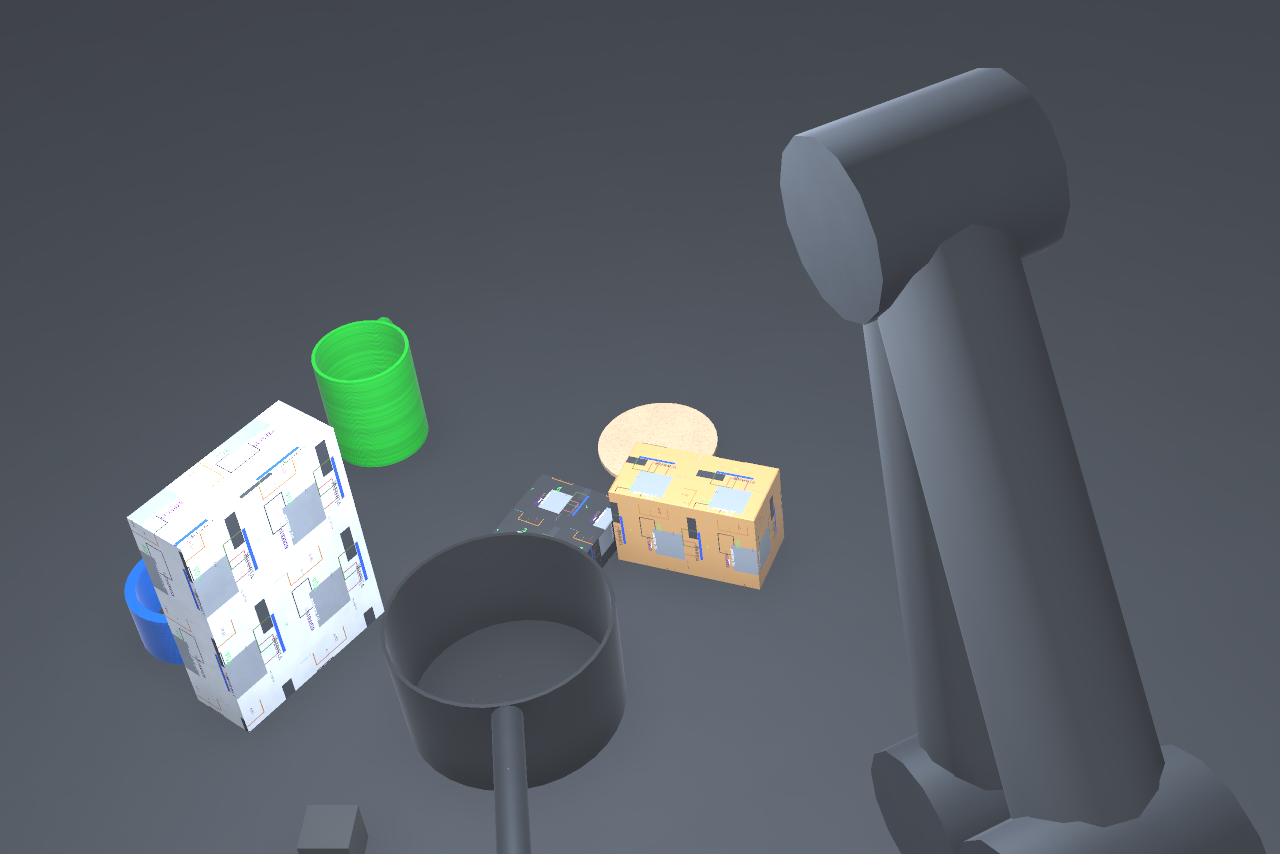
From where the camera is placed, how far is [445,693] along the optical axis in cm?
142.4

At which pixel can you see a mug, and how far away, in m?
(377,403), 1.587 m

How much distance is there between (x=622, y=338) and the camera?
1730 mm

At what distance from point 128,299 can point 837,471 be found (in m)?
0.743

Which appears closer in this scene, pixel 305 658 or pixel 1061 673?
pixel 1061 673

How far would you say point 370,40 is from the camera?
2.193 m

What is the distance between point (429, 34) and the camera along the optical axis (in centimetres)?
218.9

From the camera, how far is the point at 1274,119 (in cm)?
188.5

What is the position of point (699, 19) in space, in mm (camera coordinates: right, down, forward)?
(68, -464, 2151)

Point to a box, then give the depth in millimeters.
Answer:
[697,514], 1445 millimeters

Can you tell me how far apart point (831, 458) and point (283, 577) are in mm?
472

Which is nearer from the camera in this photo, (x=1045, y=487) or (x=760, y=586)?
(x=1045, y=487)

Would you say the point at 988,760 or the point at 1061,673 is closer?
the point at 1061,673

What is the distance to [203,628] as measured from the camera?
4.437ft

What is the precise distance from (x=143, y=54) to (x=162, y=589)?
1054 millimetres

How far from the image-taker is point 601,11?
218.8 centimetres

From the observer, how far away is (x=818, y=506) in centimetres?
154.0

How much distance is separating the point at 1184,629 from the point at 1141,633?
0.032 metres

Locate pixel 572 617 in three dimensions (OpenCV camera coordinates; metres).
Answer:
(-0.052, 0.146, 1.454)
